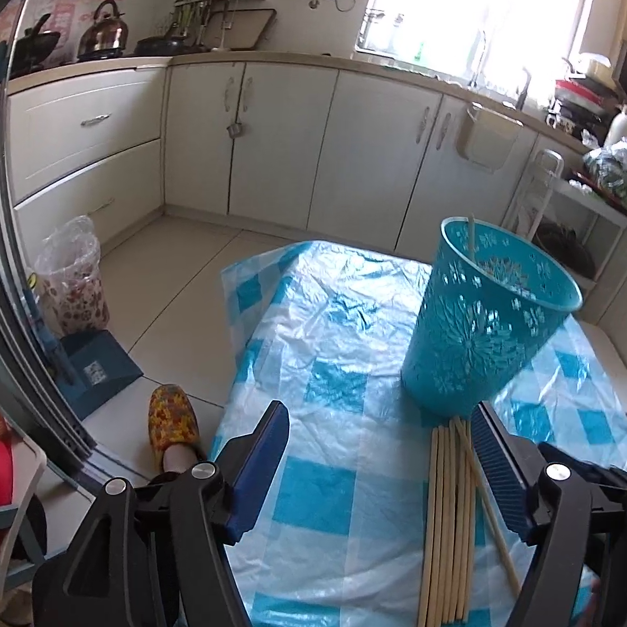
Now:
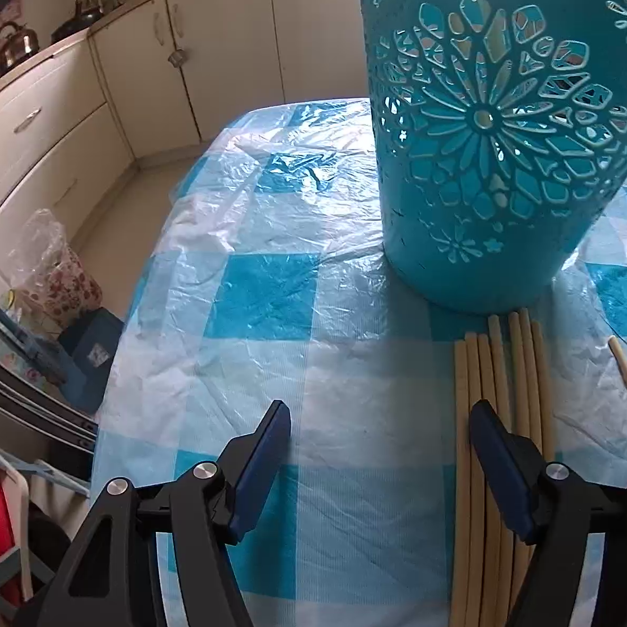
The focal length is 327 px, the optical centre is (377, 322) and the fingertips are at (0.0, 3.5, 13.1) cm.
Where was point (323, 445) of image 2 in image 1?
[369, 463]
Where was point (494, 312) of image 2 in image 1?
[453, 417]
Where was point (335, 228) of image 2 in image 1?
[375, 358]
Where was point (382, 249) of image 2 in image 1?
[400, 376]
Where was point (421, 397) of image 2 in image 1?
[414, 451]
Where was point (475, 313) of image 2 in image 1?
[443, 416]
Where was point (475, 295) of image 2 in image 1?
[445, 408]
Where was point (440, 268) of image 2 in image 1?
[431, 392]
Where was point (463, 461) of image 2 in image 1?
[433, 481]
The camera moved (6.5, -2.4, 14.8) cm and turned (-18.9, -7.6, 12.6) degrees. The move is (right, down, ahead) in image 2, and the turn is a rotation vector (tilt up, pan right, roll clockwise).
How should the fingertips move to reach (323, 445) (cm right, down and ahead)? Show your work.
Same point in image 1: (369, 463)
Lens distortion: small
Corrected for the turn = (369, 463) rotated by (18.9, 7.6, -12.6) degrees = (429, 343)
Parallax in x = 429 - 323 = 106 px
Pixels from centre = 429 - 377 = 52 px
Depth = (focal length * move right - pixels from centre * move ahead) / parallax = (327 * 6.5 - 52 * 14.8) / 106 = (2125.5 - 769.6) / 106 = 1355.9 / 106 = 12.8 cm
Right of the camera ~ -2.2 cm
Down from the camera ~ 5.1 cm
From the fingertips = (right, down, depth) - fingertips = (-2.2, 5.1, 12.8) - (0.0, 3.5, 13.1) = (-2.2, 1.6, -0.3) cm
Between the fingers? maybe
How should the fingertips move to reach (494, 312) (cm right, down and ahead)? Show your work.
Same point in image 1: (453, 417)
Lens distortion: too large to triangulate
Estimated depth ~ 15.3 cm
Right of the camera ~ 5.8 cm
Down from the camera ~ -0.5 cm
From the fingertips = (right, down, depth) - fingertips = (5.8, -0.5, 15.3) - (0.0, 3.5, 13.1) = (5.8, -4.0, 2.2) cm
Between the fingers? no
